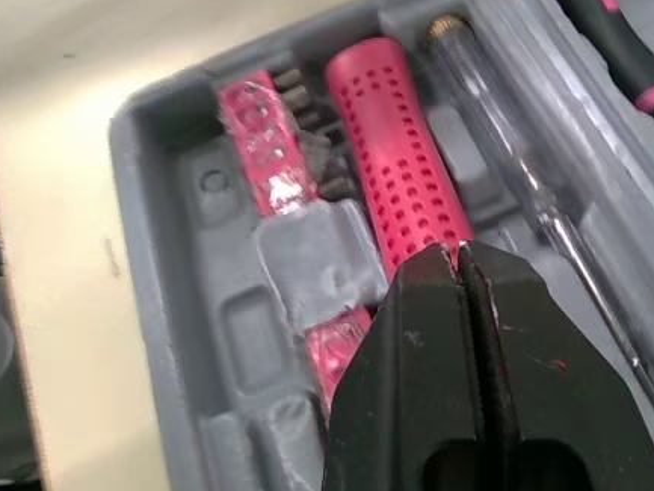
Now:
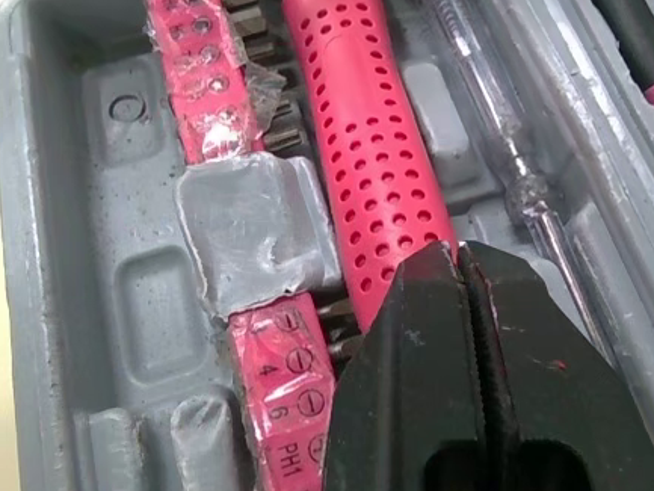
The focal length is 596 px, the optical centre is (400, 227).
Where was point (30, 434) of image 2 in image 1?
[169, 435]
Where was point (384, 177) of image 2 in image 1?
[414, 207]
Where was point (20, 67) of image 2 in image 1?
[133, 162]
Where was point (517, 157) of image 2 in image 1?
[529, 175]
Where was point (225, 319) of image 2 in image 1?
[302, 335]
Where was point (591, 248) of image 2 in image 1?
[597, 242]
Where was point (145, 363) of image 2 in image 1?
[247, 378]
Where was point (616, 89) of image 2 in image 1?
[607, 104]
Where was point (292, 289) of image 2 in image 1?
[351, 305]
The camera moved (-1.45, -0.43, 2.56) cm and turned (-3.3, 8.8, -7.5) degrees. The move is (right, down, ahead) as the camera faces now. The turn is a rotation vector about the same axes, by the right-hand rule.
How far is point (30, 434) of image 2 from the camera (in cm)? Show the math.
Same point in image 1: (169, 435)
Lens distortion: small
Corrected for the turn = (169, 435) rotated by (3.3, -8.8, 7.5) degrees = (36, 372)
Parallax in y = 372 - 434 = -62 px
Pixels from centre = 372 - 227 = 145 px
Depth = (focal length * move down - pixels from centre * move ahead) / parallax = (596 * (-0.43) - 145 * 2.56) / (-62) = (-256.28 - 371.2) / (-62) = -627.48 / (-62) = 10.1 cm
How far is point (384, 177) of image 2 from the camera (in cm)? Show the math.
Same point in image 1: (414, 207)
Lens distortion: small
Corrected for the turn = (414, 207) rotated by (3.3, -8.8, 7.5) degrees = (327, 168)
Parallax in x = 327 - 384 = -57 px
Pixels from centre = 327 - 400 = -73 px
Depth = (focal length * move right - pixels from centre * move ahead) / parallax = (596 * (-1.45) - (-73) * 2.56) / (-57) = (-864.2 - (-186.88)) / (-57) = -677.32 / (-57) = 11.9 cm
